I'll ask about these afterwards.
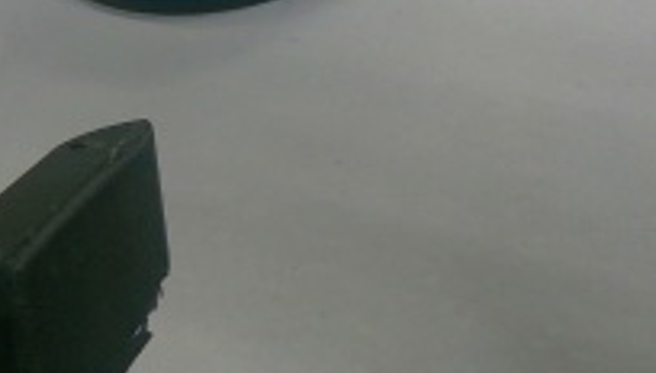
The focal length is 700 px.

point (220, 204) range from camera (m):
0.168
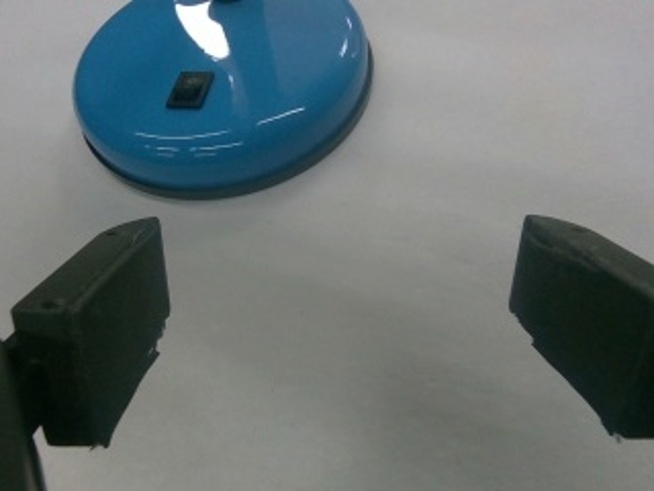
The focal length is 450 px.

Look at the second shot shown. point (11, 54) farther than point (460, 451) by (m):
0.123
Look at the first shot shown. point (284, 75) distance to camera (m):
0.183
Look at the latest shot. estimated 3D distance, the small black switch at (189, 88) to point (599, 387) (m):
0.173
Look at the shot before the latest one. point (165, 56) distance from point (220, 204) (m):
0.051
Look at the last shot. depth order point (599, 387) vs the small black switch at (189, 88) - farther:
small black switch at (189, 88)
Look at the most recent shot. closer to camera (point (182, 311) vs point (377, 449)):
point (377, 449)
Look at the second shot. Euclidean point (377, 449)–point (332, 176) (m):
0.105
